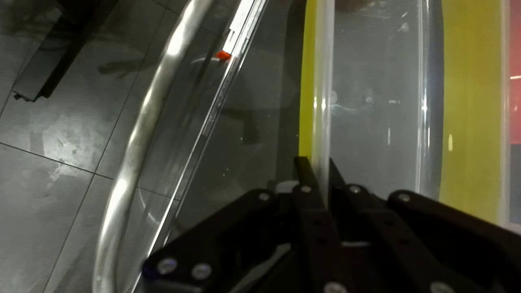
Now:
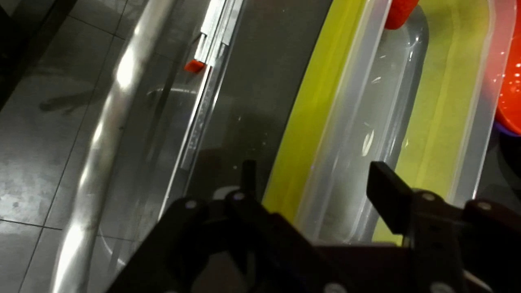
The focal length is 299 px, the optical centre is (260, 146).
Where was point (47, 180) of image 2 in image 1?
[100, 134]
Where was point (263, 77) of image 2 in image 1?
[272, 71]
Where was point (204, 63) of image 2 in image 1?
[230, 54]
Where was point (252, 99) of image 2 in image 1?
[261, 88]
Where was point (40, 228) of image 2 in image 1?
[92, 174]
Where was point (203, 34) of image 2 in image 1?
[232, 30]
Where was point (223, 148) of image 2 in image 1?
[234, 124]
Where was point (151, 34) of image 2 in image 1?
[192, 26]
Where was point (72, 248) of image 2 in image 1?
[121, 184]
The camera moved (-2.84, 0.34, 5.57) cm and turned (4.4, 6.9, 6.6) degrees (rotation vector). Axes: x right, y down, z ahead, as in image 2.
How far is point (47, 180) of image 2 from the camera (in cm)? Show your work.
Match in image 1: (100, 134)
Lens distortion: small
Without the rotation = (100, 134) rotated by (-4.4, -6.9, -6.6) degrees = (51, 179)
Disparity in x = 51 - 47 = 4 px, too small to triangulate
Depth by eye ≈ 79.5 cm
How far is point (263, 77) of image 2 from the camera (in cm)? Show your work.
Match in image 1: (272, 71)
Lens distortion: small
Without the rotation = (272, 71) rotated by (-4.4, -6.9, -6.6) degrees = (229, 96)
Disparity in x = 229 - 263 = -34 px
Pixels from centre = 229 - 260 = -31 px
Depth = (focal length * move right - pixels from centre * move ahead) / disparity = (299 * (-2.84) - (-31) * 5.57) / (-34) = (-849.16 - (-172.67)) / (-34) = -676.49 / (-34) = 19.9 cm
